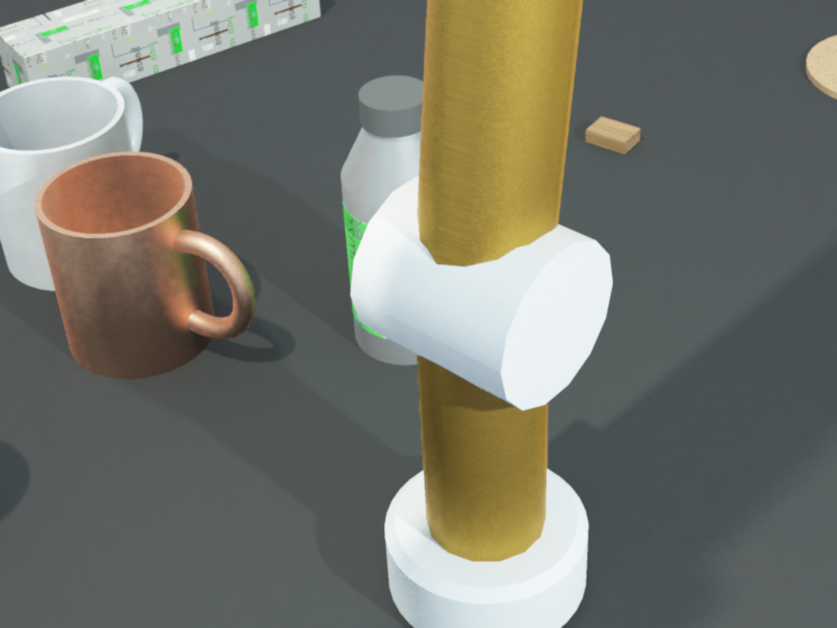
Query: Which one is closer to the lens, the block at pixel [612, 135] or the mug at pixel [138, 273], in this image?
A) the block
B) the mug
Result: B)
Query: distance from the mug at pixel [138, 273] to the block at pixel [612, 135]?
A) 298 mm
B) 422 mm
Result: A)
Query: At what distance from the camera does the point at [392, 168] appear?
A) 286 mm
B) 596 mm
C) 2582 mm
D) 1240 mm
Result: B)
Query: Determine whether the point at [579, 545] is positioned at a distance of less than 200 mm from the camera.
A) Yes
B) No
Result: B)
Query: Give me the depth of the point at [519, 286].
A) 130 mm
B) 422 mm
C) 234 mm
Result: B)
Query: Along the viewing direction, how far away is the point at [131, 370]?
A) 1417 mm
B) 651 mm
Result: B)
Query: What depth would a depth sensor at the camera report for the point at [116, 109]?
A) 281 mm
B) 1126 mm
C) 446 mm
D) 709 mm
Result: D)
